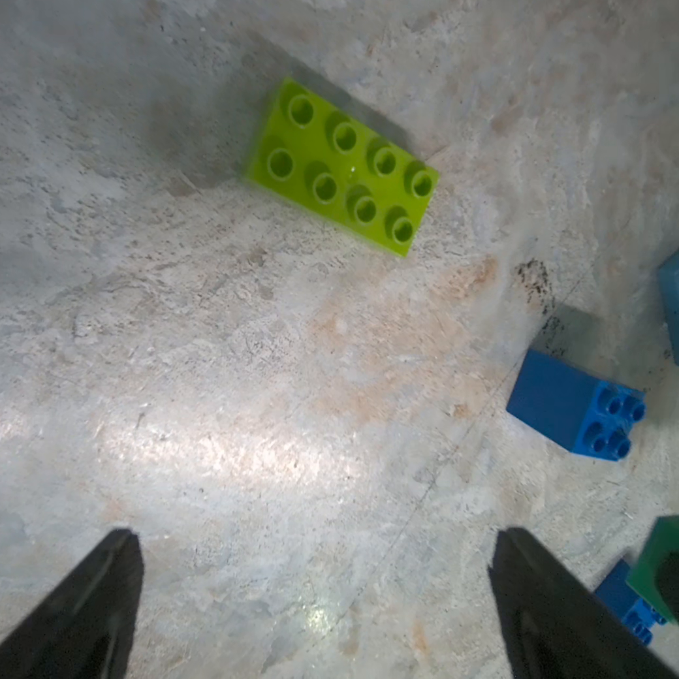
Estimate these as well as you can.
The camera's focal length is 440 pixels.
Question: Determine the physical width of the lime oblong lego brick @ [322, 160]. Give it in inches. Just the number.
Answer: 1.2

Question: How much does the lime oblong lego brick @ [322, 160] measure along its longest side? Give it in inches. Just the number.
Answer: 2.5

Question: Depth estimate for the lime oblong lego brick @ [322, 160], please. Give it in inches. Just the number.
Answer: 5.7

